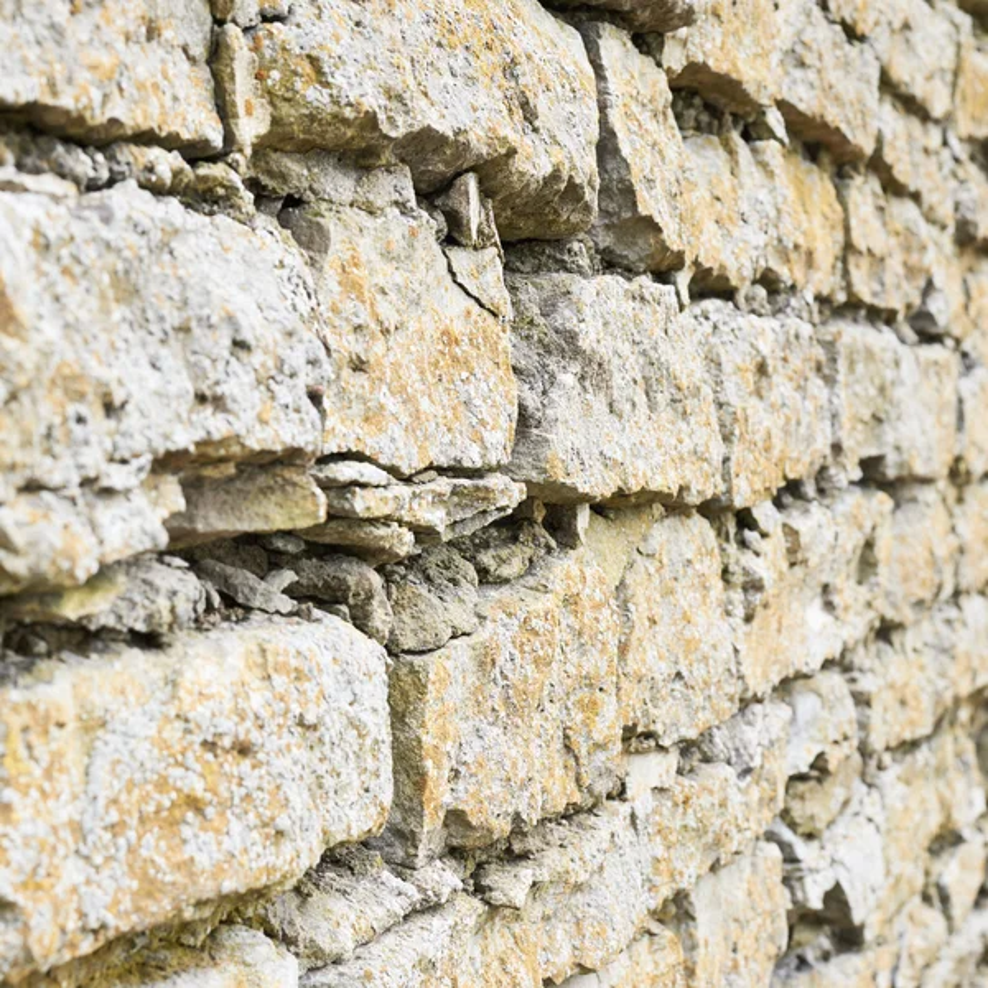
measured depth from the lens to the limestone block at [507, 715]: 149cm
